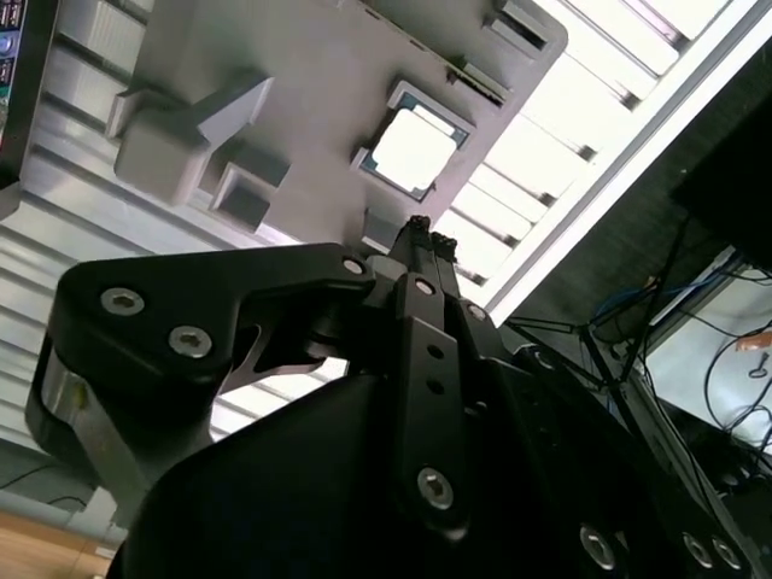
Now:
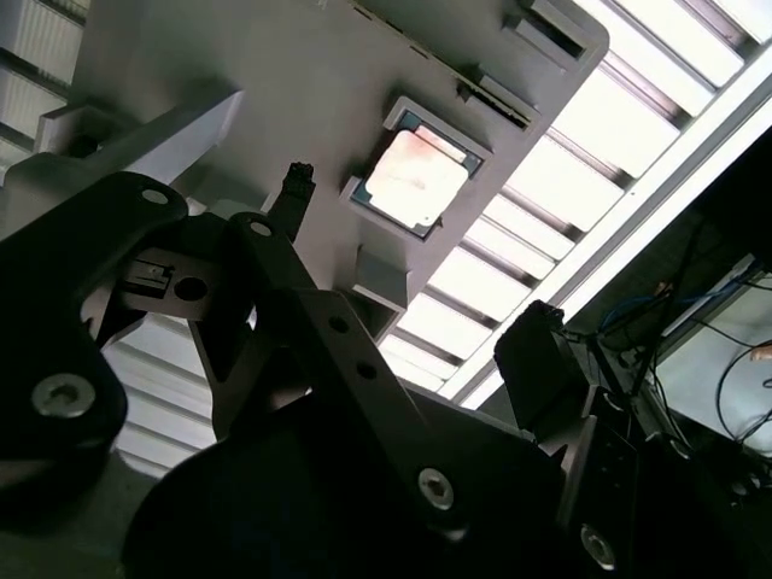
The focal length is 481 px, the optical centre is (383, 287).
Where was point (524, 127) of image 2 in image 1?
[500, 105]
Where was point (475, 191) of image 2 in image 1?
[462, 160]
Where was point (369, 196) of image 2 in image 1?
[375, 164]
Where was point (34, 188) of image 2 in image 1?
[147, 130]
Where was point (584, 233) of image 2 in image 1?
[555, 199]
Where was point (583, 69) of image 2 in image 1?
[546, 58]
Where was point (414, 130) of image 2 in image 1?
[412, 109]
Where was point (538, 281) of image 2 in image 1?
[518, 242]
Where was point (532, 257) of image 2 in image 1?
[512, 220]
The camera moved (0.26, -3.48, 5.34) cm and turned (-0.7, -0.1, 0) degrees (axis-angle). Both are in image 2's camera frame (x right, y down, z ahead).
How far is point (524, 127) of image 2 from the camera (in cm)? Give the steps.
Match in image 1: (500, 105)
Lens distortion: small
Without the rotation = (500, 105) rotated by (0.7, 0.1, 0) degrees = (501, 98)
Disparity in y = 98 − 127 = -29 px
Pixels from centre = 98 − 287 = -189 px
Depth = (focal length × move down − pixels from centre × move ahead) / disparity = (481 × (-3.48) − (-189) × 5.34) / (-29) = (-1673.88 − (-1009.26)) / (-29) = -664.62 / (-29) = 22.9 cm
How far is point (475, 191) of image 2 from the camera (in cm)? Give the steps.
Match in image 1: (462, 160)
Lens distortion: small
Without the rotation = (462, 160) rotated by (0.7, 0.1, 0) degrees = (463, 154)
Disparity in y = 154 − 191 = -37 px
Pixels from centre = 154 − 287 = -133 px
Depth = (focal length × move down − pixels from centre × move ahead) / disparity = (481 × (-3.48) − (-133) × 5.34) / (-37) = (-1673.88 − (-710.22)) / (-37) = -963.66 / (-37) = 26.0 cm
